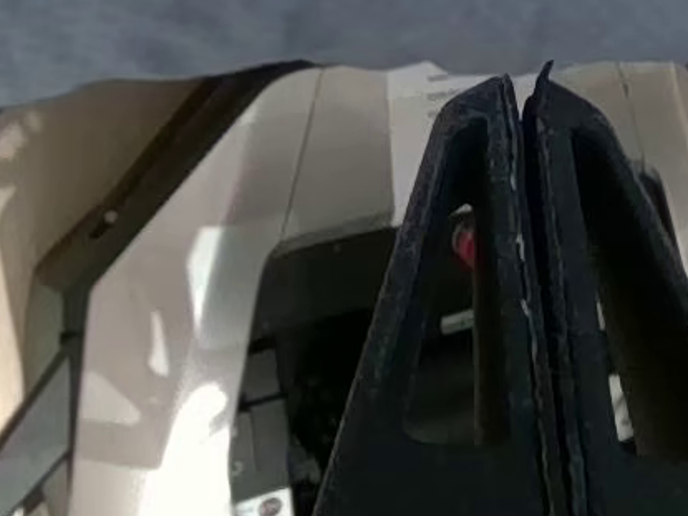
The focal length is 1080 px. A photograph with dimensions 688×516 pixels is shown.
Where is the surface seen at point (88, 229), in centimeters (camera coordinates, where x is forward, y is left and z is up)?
(60.6, 13.9, 1.6)

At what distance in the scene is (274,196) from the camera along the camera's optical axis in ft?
1.856

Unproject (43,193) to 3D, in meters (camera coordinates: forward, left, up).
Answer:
(0.766, 0.206, 0.046)

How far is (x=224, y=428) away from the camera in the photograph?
1.965ft

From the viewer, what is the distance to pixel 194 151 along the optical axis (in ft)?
1.801

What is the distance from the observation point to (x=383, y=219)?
23.62 inches

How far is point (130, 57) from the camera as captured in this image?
0.235 m

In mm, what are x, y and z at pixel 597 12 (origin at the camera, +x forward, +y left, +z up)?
(265, -64, 62)

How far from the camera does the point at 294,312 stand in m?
0.599

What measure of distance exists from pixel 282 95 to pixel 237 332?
0.424 ft

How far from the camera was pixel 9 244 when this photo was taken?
0.771 meters

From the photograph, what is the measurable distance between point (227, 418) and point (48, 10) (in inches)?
16.13

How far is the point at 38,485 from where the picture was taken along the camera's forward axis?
1.976ft

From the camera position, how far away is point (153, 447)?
592 mm
